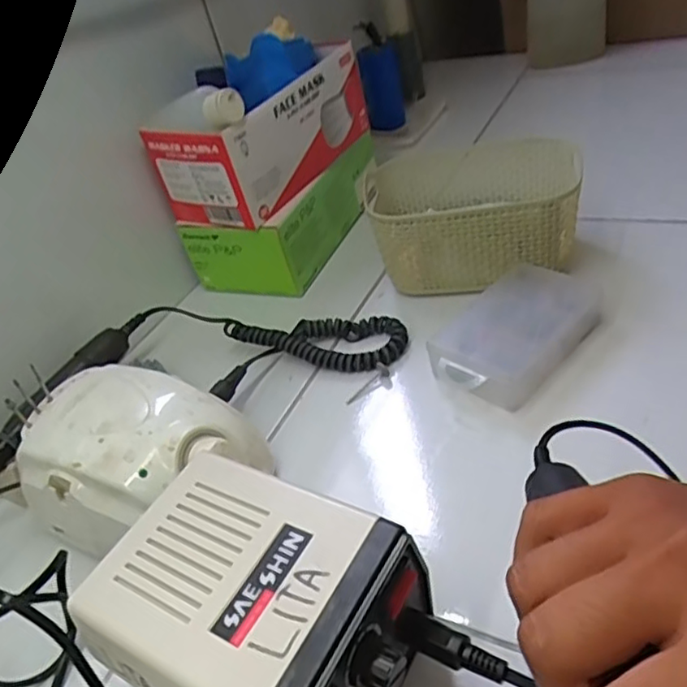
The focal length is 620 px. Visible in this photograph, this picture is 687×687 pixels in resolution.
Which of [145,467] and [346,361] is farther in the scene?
[346,361]

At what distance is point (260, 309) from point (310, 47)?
10.05 inches

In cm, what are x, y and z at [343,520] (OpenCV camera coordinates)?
(0.0, 7.8, 27.4)

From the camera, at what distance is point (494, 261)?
493 mm

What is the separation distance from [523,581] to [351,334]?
32.7cm

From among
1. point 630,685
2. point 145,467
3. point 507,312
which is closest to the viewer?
point 630,685

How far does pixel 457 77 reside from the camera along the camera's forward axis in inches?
41.66

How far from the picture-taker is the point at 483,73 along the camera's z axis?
1.021 m

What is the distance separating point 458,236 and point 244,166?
7.05 inches

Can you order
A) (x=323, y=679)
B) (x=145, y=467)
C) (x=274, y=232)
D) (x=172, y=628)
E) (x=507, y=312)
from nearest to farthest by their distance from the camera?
(x=323, y=679)
(x=172, y=628)
(x=145, y=467)
(x=507, y=312)
(x=274, y=232)

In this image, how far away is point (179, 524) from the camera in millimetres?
293

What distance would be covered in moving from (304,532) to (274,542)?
1.4cm

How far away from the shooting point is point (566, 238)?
1.588ft

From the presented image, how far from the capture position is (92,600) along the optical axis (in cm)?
27.0

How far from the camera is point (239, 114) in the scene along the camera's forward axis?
0.480 metres

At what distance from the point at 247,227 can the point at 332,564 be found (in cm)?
34.3

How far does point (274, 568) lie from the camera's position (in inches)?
10.38

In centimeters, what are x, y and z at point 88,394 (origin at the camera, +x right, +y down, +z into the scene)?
(-16.0, 3.2, 39.1)

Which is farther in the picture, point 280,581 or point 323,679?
point 280,581

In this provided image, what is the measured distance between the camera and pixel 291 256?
552mm

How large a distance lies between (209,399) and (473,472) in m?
0.184

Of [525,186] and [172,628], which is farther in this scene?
[525,186]

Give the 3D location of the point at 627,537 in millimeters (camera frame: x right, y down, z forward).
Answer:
(86, 59, 189)
